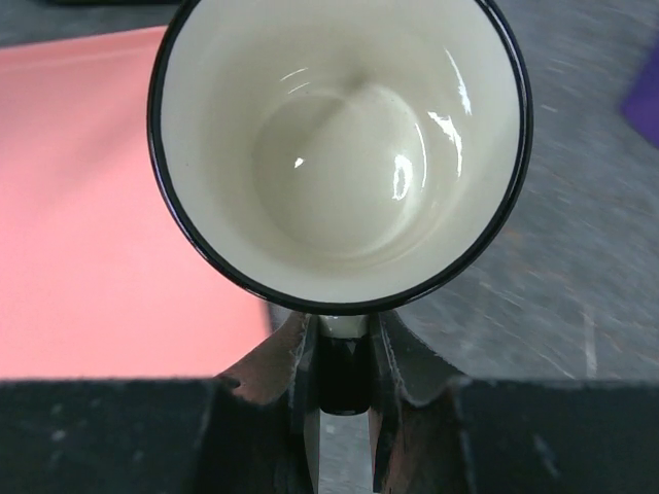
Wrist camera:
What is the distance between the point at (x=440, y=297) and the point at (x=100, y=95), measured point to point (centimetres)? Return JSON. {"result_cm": 25.4}
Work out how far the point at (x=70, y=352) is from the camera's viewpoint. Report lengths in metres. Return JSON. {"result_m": 0.292}
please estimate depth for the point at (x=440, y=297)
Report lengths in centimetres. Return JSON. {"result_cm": 29.7}
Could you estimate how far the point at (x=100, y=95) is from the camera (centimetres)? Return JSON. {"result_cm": 28.4}
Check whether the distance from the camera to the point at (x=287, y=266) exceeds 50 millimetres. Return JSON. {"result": true}
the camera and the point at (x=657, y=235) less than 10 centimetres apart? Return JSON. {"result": false}
